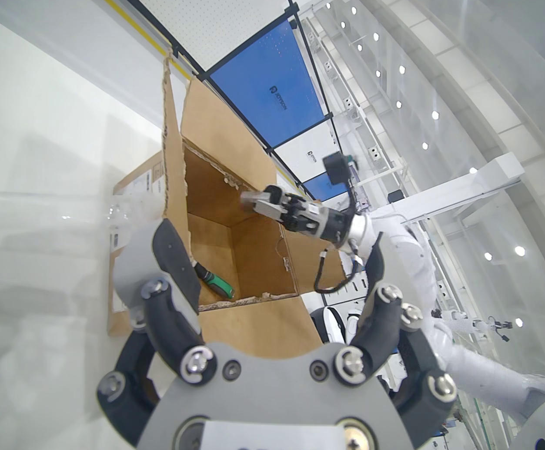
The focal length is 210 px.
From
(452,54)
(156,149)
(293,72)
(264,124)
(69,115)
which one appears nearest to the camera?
(69,115)

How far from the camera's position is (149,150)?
1.453 ft

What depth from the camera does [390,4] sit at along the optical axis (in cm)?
442.2

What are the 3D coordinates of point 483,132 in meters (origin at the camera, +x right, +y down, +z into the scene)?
(4.481, -1.969, 4.002)

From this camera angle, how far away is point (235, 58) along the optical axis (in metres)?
1.965

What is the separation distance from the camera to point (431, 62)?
4.264 m

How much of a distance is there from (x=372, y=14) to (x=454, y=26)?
2.146 meters

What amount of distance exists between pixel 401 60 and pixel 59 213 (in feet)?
23.368

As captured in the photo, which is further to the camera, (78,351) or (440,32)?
(440,32)

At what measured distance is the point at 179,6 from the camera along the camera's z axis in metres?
1.513

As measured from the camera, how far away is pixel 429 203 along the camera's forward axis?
4.528m

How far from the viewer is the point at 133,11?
1.480m

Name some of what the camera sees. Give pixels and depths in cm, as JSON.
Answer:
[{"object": "box", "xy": [227, 142], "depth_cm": 38.7}, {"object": "wrench handle", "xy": [216, 283], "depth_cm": 44.4}]

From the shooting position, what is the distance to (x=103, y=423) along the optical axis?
224 mm

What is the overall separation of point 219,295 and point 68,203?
0.310m

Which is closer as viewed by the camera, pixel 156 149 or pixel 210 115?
pixel 210 115

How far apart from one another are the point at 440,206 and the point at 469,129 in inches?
73.67

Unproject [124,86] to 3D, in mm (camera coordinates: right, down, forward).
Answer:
(-935, -870, 1251)
